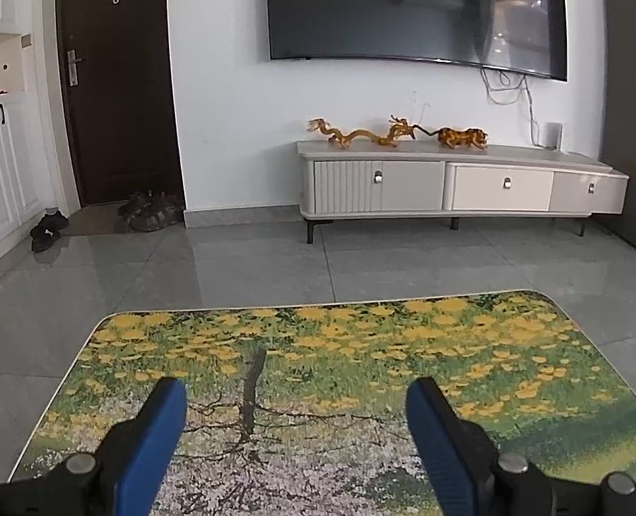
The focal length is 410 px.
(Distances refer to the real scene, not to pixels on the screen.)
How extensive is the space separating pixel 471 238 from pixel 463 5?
3.784 ft

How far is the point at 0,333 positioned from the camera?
1181 millimetres

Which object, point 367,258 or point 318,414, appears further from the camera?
point 367,258

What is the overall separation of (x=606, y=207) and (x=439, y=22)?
4.330 ft

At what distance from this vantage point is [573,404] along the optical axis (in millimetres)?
309

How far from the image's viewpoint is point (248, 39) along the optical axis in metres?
1.661

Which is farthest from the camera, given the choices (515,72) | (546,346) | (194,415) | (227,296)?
(515,72)

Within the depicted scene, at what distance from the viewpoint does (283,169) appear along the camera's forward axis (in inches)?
76.41

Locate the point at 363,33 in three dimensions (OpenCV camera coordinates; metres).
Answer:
(0.216, -1.022, 1.635)

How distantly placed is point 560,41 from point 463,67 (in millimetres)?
627

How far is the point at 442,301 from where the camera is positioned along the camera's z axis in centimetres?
48.8

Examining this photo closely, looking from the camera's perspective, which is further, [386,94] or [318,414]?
[386,94]

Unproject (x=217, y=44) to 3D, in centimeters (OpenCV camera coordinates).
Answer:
(-45.6, -100.4, 166.1)

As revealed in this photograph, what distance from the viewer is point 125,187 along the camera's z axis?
8.117ft

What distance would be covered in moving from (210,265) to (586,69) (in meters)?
2.311

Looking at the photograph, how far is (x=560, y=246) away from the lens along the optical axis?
5.794 feet

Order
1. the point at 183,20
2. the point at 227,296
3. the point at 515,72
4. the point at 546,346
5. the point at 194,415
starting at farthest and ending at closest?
the point at 515,72, the point at 183,20, the point at 227,296, the point at 546,346, the point at 194,415

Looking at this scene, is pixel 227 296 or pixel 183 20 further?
pixel 183 20

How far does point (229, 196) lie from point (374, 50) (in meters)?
1.007

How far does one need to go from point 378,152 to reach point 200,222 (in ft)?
3.171

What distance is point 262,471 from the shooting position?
0.272 m

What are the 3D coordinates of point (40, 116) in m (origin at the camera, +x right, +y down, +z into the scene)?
(-1.769, -0.942, 2.043)

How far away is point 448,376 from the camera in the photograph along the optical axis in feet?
1.194
